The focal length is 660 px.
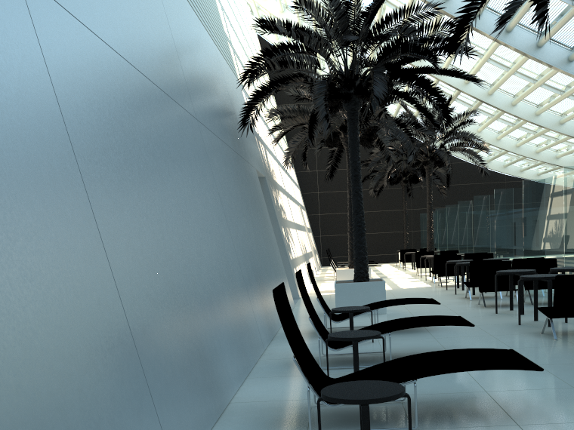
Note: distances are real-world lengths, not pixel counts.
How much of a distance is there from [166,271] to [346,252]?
108 feet

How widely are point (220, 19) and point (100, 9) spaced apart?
12.1 meters

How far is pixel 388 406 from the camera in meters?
5.62

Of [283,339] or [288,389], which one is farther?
[283,339]

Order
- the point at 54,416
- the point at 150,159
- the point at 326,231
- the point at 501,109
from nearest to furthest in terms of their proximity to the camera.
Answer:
the point at 54,416, the point at 150,159, the point at 501,109, the point at 326,231

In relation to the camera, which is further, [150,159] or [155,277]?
[150,159]

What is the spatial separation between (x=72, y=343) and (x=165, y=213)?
2771 millimetres

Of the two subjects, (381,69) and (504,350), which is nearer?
(504,350)

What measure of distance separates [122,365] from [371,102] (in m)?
8.46

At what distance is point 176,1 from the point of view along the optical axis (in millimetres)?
10724

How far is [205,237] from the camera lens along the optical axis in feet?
24.4

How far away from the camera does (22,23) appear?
4109 mm

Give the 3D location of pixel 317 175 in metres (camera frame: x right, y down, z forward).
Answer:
(1.75, -2.19, 38.24)

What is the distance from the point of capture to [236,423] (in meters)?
5.39

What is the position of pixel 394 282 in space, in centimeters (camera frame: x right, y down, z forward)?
(354, 221, 2152)

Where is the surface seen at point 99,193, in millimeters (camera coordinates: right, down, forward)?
(-1221, -129, 4442)

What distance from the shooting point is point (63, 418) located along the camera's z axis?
9.67 ft

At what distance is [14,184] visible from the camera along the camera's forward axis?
329 cm

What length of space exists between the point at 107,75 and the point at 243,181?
22.8 ft

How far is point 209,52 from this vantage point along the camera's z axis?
1312cm

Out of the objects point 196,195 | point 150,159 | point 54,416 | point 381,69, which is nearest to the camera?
point 54,416

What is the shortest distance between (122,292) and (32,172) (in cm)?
104

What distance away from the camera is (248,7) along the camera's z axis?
37.9 metres
